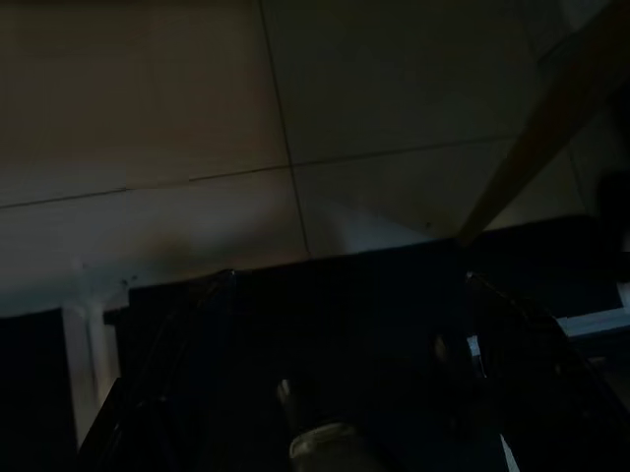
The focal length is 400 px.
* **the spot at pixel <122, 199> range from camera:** 0.693 m.
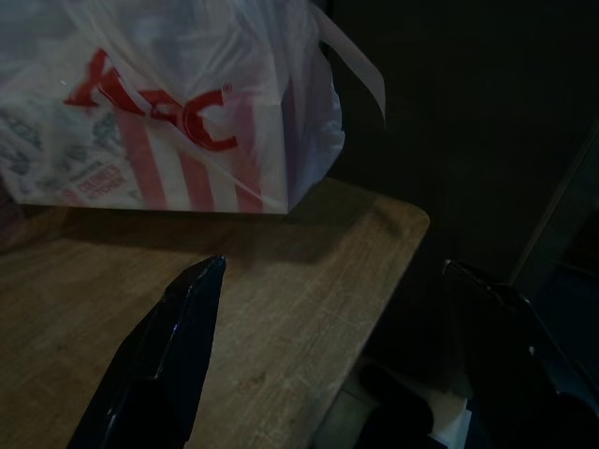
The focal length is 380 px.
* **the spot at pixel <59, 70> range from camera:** 0.252 m.
